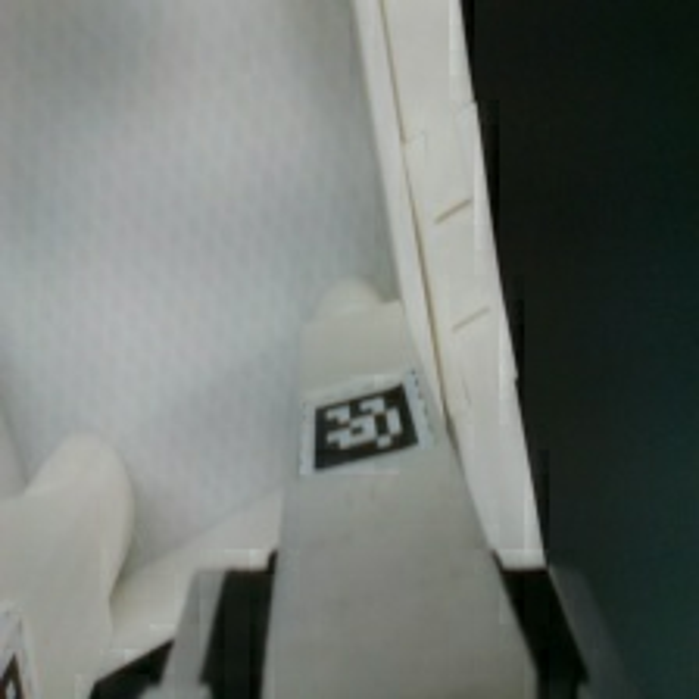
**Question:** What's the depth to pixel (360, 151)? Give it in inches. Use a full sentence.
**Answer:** The distance between the lens and pixel (360, 151) is 6.6 in.

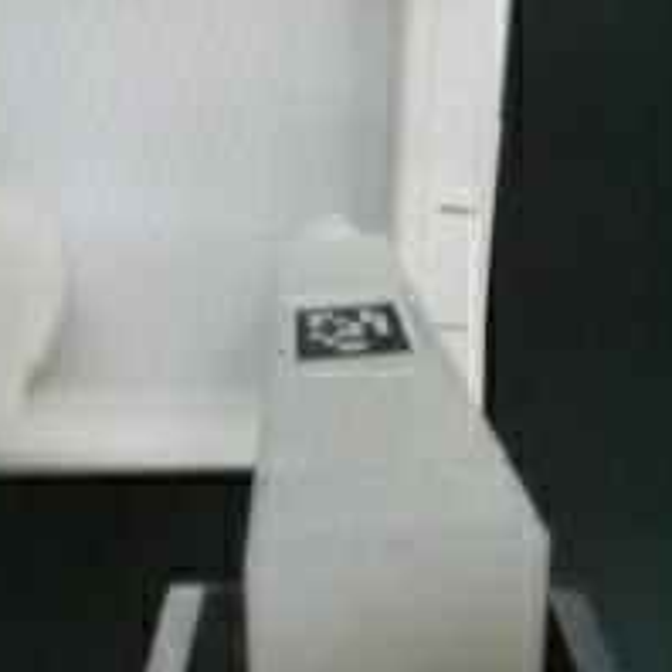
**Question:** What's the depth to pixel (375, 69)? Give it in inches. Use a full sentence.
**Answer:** The distance between the lens and pixel (375, 69) is 7.0 in.

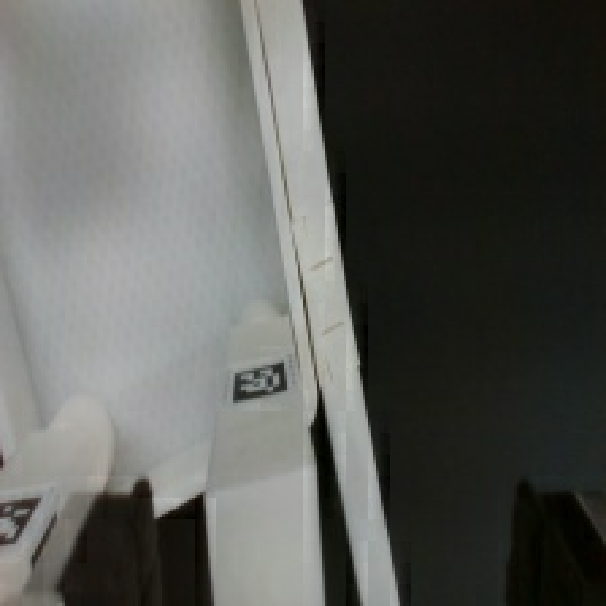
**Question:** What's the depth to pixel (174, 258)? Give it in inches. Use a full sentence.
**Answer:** The distance between the lens and pixel (174, 258) is 9.1 in.

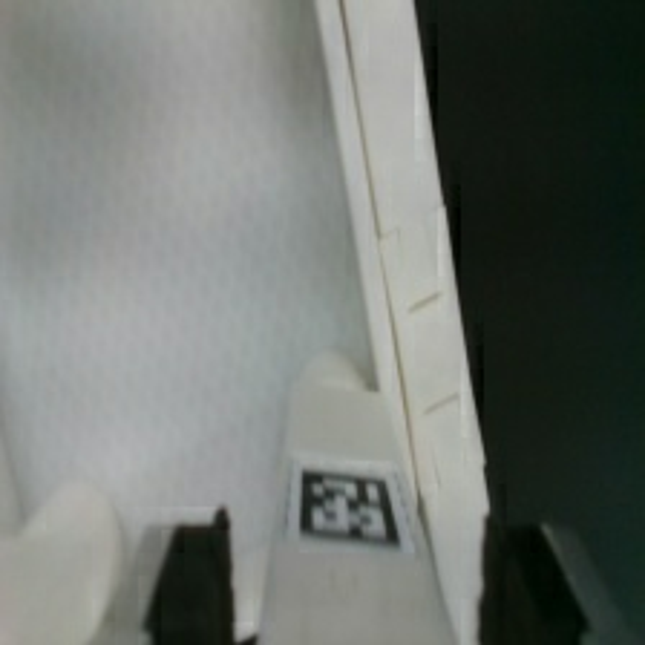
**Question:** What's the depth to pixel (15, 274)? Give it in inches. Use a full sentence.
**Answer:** The distance between the lens and pixel (15, 274) is 6.7 in.

